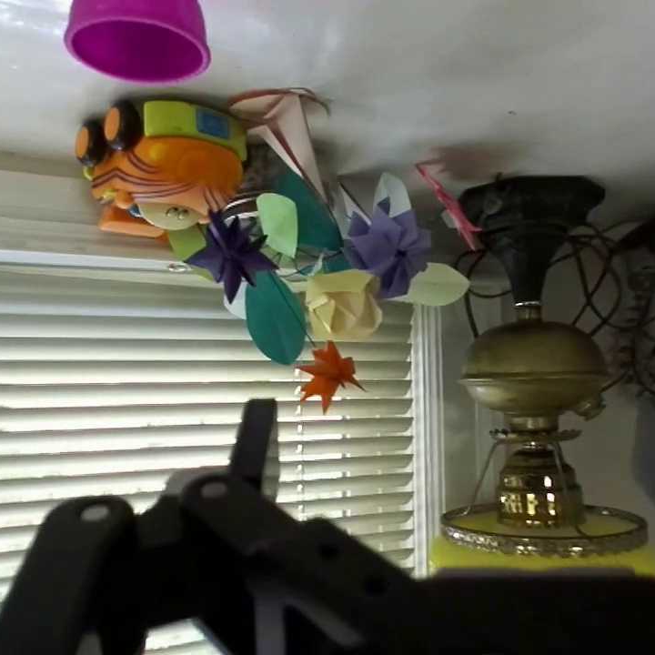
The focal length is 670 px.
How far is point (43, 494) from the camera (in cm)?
56.4
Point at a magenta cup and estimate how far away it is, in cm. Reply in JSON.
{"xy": [136, 39], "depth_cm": 30.1}
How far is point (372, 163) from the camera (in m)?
0.535
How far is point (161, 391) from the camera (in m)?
0.602
